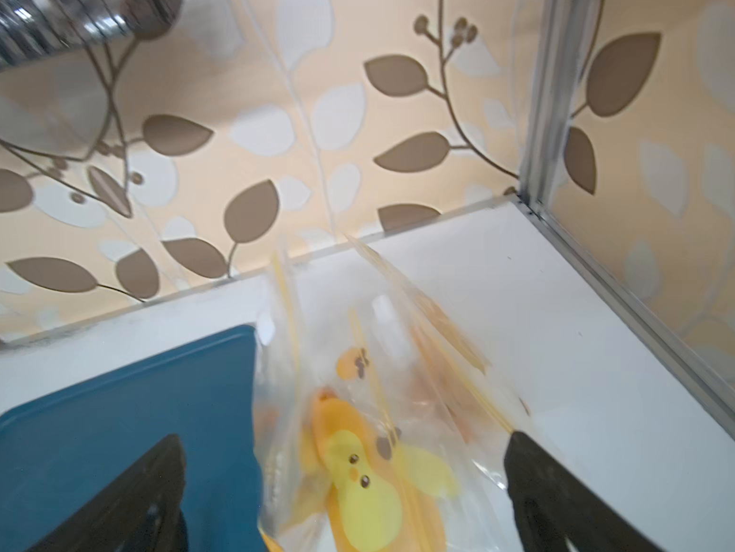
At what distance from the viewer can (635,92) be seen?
33.3 centimetres

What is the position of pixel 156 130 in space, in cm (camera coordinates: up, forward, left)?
(16.7, 36.9, 26.2)

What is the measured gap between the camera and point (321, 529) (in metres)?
0.26

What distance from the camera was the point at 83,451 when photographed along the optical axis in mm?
340

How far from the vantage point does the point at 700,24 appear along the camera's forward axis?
270mm

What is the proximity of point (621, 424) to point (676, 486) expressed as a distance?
44 mm

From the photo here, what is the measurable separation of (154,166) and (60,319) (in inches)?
13.79

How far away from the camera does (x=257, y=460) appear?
302 mm

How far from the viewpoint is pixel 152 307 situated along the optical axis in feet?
1.62

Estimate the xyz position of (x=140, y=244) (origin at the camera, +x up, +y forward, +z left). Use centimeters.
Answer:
(4.5, 45.5, 34.7)

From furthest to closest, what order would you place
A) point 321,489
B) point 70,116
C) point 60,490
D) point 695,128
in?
point 70,116
point 60,490
point 695,128
point 321,489

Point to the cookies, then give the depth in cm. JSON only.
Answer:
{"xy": [352, 364], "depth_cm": 35.9}

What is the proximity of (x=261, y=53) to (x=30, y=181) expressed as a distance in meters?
0.34

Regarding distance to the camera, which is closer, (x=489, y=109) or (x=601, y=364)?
(x=601, y=364)

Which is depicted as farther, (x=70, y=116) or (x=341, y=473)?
(x=70, y=116)

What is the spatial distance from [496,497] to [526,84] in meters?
0.43

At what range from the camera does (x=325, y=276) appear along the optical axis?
0.46 meters

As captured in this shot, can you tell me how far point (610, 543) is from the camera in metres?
0.07
